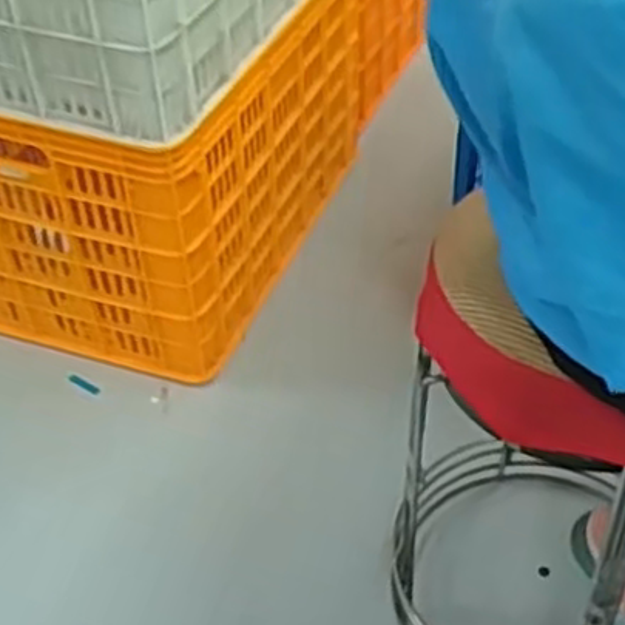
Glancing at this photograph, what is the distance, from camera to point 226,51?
131.3cm

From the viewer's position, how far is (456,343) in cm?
86.4

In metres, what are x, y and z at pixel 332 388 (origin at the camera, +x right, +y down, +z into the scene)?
(0.031, 0.114, 1.559)

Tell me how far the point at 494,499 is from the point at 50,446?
1.922 feet

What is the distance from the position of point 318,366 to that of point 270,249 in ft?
0.635

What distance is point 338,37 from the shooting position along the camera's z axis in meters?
1.696

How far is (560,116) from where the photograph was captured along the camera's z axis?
0.447 meters

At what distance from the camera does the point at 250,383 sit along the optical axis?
1534 millimetres

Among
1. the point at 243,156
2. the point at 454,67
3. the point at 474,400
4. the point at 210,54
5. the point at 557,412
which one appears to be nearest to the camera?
the point at 454,67

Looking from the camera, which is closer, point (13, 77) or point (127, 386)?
point (13, 77)

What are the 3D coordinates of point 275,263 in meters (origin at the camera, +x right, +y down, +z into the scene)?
(-0.055, -0.075, 1.621)

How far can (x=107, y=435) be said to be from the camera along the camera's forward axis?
1.437 m

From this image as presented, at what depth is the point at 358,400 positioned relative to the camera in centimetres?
156.1

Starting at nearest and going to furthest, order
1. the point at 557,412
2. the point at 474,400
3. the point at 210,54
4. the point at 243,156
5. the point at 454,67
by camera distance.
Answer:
the point at 454,67
the point at 557,412
the point at 474,400
the point at 210,54
the point at 243,156

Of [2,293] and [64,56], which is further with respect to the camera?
[2,293]

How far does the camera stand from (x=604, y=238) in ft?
1.594

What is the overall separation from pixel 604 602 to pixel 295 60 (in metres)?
0.913

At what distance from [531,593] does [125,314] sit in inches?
26.90

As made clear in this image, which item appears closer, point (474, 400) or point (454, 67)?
point (454, 67)

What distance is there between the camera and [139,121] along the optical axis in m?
1.242

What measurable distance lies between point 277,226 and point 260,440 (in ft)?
1.092

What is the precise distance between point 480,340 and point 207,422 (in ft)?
2.378

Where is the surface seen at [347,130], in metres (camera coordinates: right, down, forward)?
(0.063, -0.311, 1.797)
